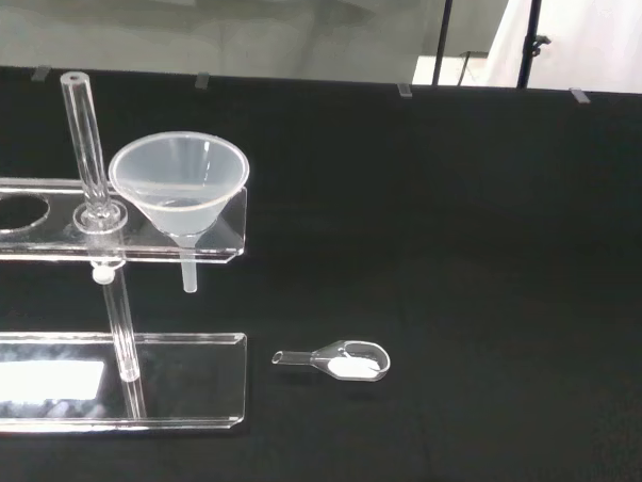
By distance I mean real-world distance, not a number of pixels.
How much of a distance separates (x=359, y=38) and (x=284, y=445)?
0.947 m

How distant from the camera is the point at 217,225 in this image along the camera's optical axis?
444 millimetres

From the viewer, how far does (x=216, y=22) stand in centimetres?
123.4

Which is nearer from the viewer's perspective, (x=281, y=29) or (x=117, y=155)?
(x=117, y=155)

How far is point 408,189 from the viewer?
82.1 centimetres

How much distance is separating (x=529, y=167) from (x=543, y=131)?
107 millimetres

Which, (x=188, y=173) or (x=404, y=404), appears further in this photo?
(x=404, y=404)

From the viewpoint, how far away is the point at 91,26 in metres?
1.218

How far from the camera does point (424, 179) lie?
838 mm

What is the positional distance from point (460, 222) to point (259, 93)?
0.382 meters

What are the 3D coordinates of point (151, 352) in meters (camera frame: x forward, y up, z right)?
(0.588, -0.101, -0.153)

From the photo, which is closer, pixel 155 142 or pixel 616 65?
pixel 155 142

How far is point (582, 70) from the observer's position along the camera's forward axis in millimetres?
1277

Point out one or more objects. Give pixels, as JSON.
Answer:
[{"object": "small clear scoop", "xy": [335, 362]}]

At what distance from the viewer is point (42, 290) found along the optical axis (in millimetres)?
636

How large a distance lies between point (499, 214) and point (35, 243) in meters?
0.548

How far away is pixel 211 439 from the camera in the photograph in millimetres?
528

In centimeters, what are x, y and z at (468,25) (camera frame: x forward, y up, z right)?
(197.2, 64.8, 44.4)
